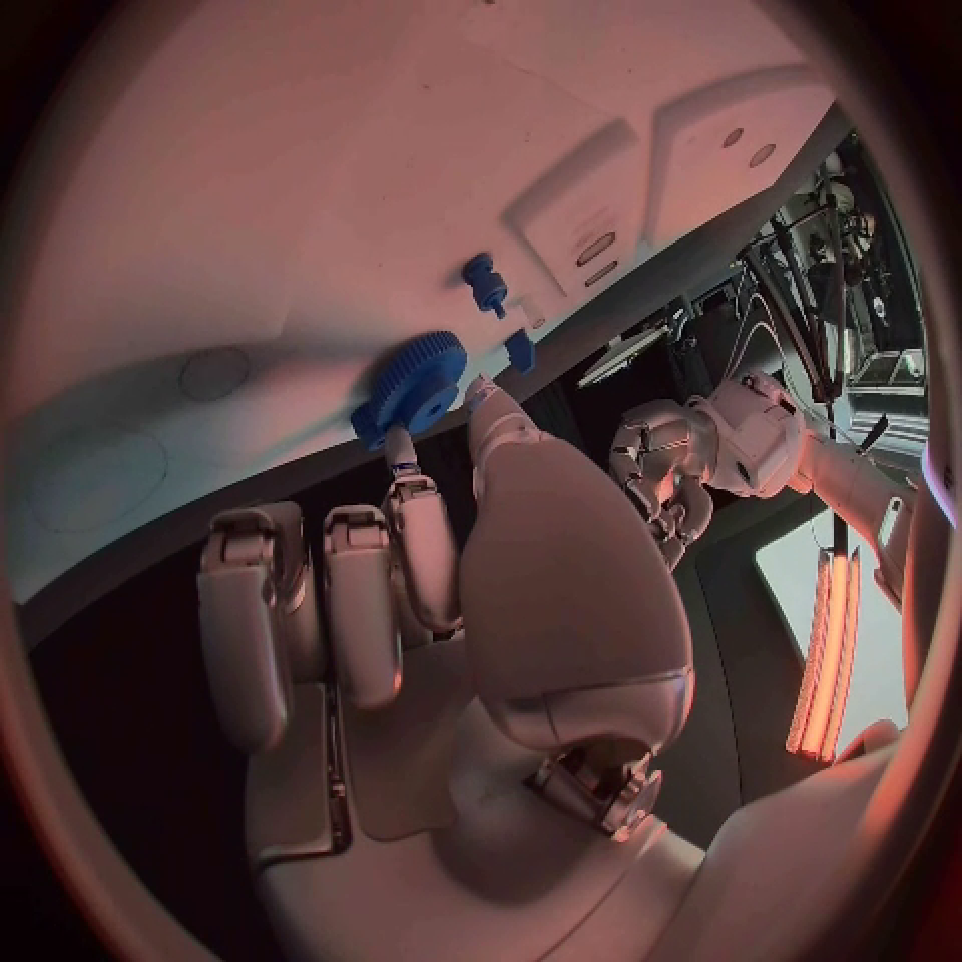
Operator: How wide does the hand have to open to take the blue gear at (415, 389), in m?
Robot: ~0.038 m
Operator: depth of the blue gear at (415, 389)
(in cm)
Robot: ~13.4 cm
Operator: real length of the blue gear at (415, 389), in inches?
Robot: ~3.0 in
